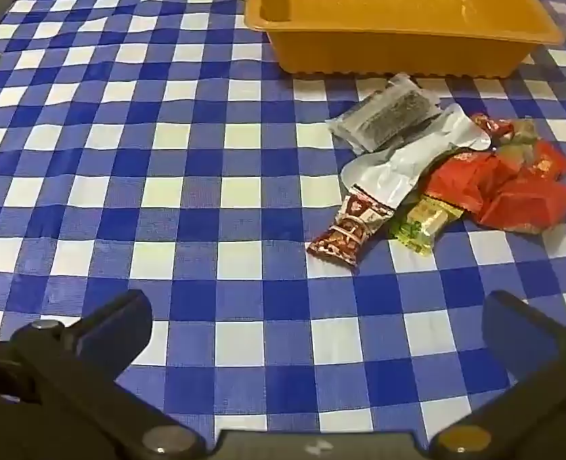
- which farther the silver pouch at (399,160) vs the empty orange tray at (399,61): the empty orange tray
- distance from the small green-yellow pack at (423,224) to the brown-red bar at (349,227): 49mm
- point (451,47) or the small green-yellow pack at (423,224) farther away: point (451,47)
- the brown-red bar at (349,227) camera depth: 316mm
